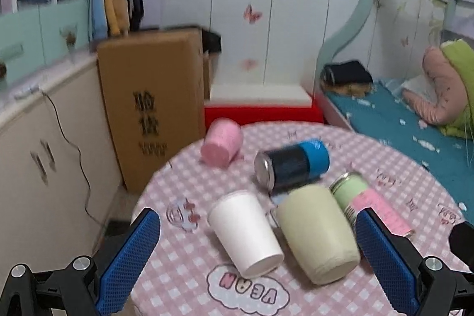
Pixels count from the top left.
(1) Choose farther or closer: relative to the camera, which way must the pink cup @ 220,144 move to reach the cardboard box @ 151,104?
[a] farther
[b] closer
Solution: [a]
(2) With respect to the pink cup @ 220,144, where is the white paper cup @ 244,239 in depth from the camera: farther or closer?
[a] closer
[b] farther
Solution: [a]
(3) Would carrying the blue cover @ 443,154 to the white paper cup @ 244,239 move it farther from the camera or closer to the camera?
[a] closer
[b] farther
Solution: [a]
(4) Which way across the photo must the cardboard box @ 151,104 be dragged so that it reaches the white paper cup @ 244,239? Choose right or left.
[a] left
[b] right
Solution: [b]
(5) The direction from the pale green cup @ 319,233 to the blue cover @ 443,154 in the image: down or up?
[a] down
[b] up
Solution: [b]
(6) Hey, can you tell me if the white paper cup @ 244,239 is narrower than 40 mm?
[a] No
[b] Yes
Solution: [a]
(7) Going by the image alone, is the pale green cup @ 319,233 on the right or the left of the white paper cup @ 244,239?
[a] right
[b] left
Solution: [a]
